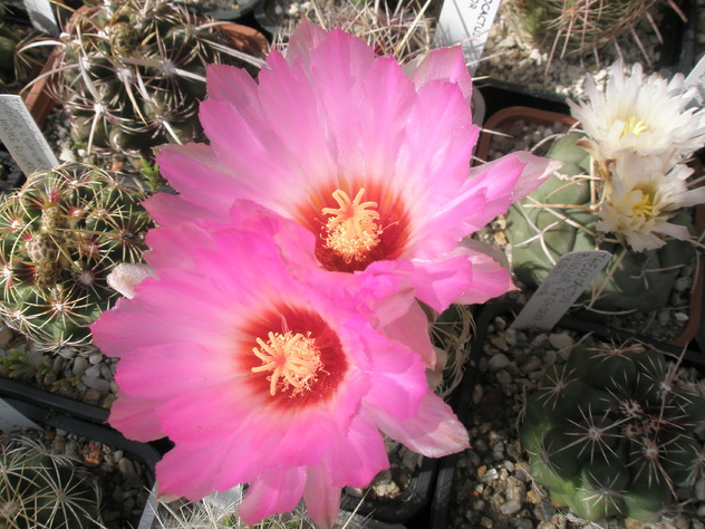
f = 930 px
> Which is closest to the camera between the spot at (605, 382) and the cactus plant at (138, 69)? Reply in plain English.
Closer: the spot at (605, 382)
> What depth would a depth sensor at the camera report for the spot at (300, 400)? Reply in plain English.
About 20.1 cm.
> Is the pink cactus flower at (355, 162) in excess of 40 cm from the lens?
No.
